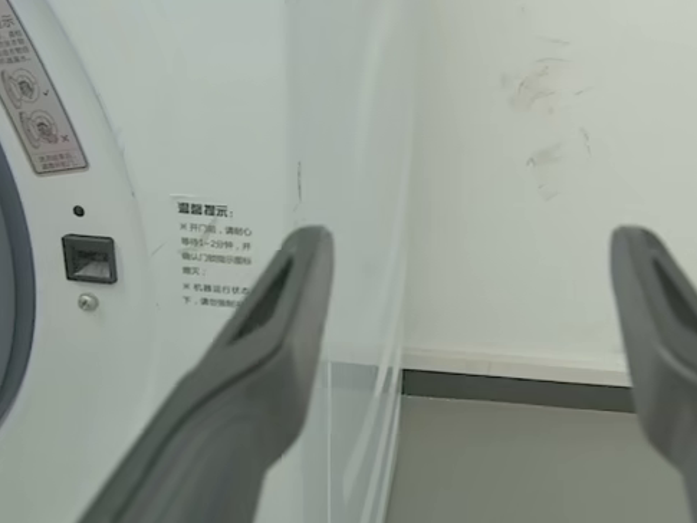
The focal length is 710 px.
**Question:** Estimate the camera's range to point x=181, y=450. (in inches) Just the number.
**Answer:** 3.2

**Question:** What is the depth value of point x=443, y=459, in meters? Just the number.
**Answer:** 0.925

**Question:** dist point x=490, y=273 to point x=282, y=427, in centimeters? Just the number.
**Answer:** 88.9

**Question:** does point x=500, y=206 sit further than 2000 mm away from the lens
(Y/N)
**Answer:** N

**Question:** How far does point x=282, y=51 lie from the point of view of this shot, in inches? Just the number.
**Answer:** 10.5

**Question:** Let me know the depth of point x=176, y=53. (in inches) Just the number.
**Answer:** 10.7

